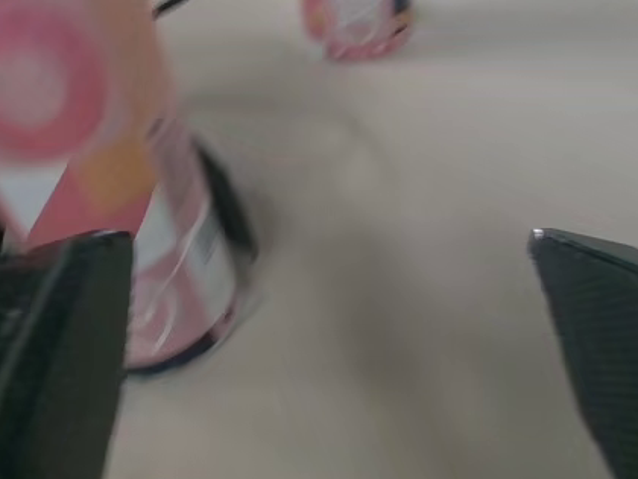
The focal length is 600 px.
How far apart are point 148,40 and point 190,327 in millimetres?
96

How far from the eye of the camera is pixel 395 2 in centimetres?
32.5

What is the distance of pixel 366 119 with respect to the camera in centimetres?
29.8

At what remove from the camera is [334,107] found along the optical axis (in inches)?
12.13

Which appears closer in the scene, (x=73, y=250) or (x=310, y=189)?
(x=73, y=250)

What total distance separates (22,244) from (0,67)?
5.6 cm

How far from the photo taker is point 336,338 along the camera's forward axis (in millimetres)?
207

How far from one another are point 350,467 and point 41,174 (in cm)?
11.6

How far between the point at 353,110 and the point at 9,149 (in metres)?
0.192

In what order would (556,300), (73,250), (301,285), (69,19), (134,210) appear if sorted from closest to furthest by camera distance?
(73,250) → (556,300) → (69,19) → (134,210) → (301,285)

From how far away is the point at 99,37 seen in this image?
137 millimetres

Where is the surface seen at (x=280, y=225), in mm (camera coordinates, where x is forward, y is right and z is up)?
(248, -17, 6)

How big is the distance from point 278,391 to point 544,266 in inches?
4.52

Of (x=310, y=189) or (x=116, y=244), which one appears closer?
(x=116, y=244)

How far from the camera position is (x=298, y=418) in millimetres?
189

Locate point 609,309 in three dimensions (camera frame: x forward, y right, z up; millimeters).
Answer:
(84, 39, -9)

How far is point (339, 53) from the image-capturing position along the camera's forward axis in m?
0.345

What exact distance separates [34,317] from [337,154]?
225 mm

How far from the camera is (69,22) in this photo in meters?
0.130

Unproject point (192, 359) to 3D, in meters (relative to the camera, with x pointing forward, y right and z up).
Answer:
(0.208, -0.044, -0.041)

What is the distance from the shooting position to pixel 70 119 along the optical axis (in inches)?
5.58

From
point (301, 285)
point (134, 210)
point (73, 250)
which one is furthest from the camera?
point (301, 285)

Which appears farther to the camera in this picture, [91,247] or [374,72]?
[374,72]
